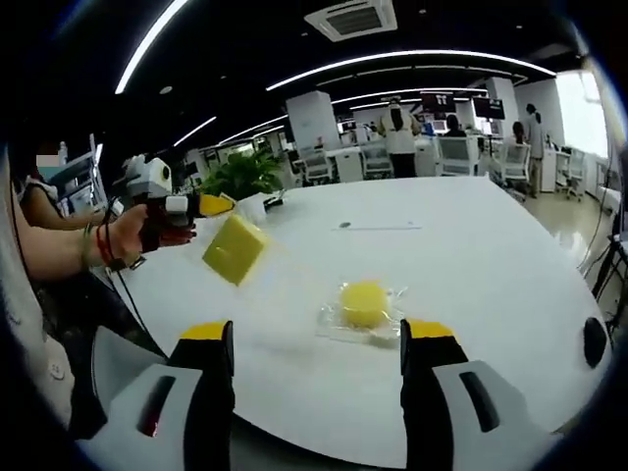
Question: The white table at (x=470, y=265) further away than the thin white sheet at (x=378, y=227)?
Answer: no

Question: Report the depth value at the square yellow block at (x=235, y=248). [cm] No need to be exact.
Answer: 28 cm

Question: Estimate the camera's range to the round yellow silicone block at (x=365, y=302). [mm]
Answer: 313 mm

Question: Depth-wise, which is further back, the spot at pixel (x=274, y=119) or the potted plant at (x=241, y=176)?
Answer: the spot at pixel (x=274, y=119)

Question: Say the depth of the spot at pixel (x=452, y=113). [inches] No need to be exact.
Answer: 95 in

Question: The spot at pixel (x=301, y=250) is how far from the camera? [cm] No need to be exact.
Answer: 60 cm

